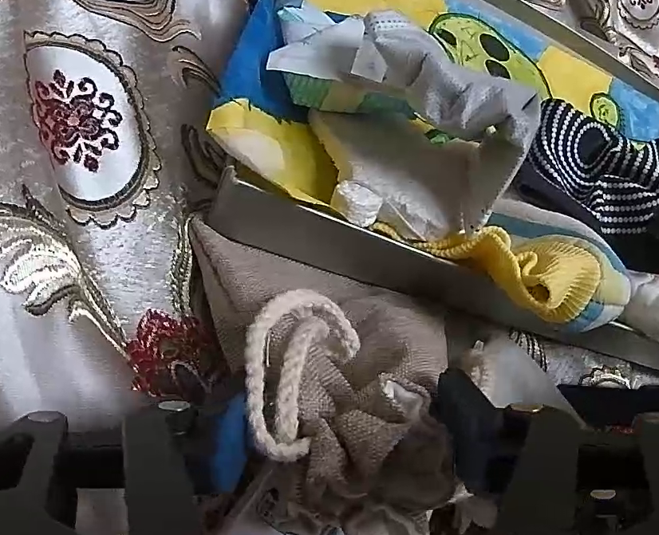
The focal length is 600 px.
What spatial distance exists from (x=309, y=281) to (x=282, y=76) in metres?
0.10

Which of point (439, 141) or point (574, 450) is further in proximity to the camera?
point (439, 141)

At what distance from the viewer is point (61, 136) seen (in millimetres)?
195

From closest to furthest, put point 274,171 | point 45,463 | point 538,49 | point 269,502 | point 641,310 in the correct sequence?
point 45,463, point 269,502, point 274,171, point 641,310, point 538,49

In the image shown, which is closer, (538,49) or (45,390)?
(45,390)

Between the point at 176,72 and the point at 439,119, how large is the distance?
0.12 meters

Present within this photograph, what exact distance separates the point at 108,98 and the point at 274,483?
15.4 cm

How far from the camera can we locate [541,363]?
0.28 metres

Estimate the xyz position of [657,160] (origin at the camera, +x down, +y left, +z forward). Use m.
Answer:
(-0.053, -0.166, 0.266)

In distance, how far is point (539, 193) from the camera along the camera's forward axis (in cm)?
25.3

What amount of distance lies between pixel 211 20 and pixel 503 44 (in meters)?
0.23

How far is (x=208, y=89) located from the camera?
9.86 inches

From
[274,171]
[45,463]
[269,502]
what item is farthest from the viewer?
[274,171]

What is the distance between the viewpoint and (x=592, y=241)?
0.23m

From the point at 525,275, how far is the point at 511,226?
31 millimetres

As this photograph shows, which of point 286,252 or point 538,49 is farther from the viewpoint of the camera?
point 538,49

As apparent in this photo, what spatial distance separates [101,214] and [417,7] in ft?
0.94

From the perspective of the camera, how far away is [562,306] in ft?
0.69

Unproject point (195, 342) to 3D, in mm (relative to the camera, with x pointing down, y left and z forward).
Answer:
(26, 46, 202)

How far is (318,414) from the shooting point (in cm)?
14.4

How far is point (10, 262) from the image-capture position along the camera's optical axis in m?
0.15

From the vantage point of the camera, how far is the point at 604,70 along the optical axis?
43.7cm

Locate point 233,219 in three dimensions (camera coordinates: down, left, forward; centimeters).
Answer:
(-1.7, 3.5, 21.6)
